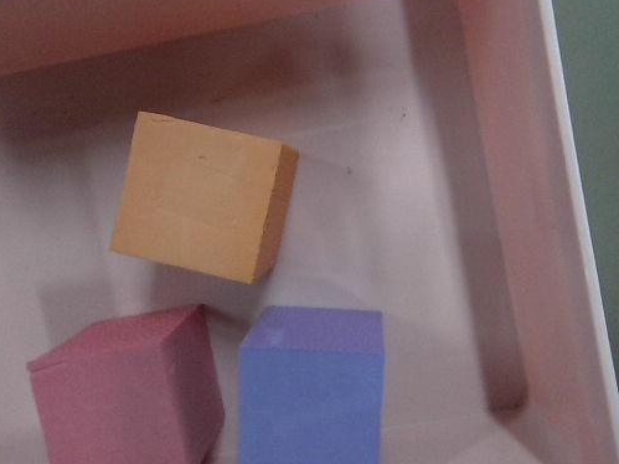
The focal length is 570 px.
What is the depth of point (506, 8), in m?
0.22
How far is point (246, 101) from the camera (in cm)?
30.0
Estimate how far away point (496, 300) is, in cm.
29.7
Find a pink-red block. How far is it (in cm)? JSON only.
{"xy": [127, 393], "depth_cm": 24.6}
